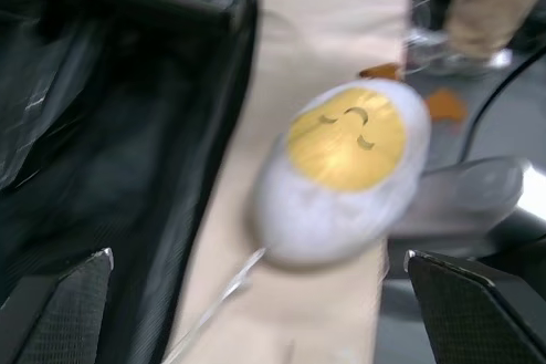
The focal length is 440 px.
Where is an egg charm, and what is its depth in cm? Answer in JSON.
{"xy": [339, 177], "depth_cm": 18.1}
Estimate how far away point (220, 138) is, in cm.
20.8
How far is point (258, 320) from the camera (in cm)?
18.3
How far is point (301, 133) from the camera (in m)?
0.191
